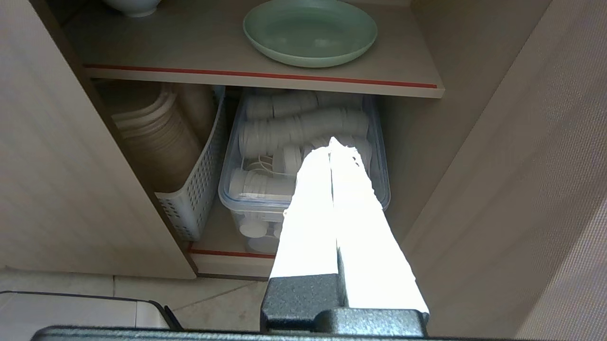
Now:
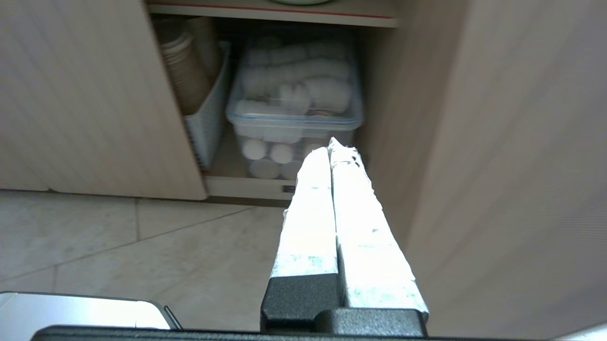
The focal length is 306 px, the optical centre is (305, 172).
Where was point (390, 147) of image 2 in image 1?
[432, 256]
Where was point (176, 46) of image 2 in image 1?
[154, 111]
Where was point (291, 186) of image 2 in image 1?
hidden
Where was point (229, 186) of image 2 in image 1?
[223, 264]
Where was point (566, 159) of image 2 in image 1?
out of view
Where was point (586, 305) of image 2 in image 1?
out of view
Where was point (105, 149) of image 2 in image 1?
[67, 235]
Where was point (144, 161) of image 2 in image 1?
[117, 246]
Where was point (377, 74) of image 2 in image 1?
[408, 144]
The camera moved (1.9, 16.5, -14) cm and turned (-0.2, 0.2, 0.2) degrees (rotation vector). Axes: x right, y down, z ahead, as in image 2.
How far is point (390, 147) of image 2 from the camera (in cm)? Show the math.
In image 1: (432, 256)
Lens distortion: small
Without the rotation = (432, 256) rotated by (0.2, -0.2, -0.2) degrees = (431, 254)
Shift in y = 254 - 147 = 107 px
Pixels from centre = 254 - 172 = 82 px
Depth = (focal length × move down - pixels from centre × move ahead) / shift = (306 × 16.5 - 82 × (-14)) / 107 = (5049 - (-1148)) / 107 = 6197 / 107 = 57.9 cm
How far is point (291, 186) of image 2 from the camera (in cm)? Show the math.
In image 1: hidden, so can't triangulate
Estimated depth ≈ 80.1 cm
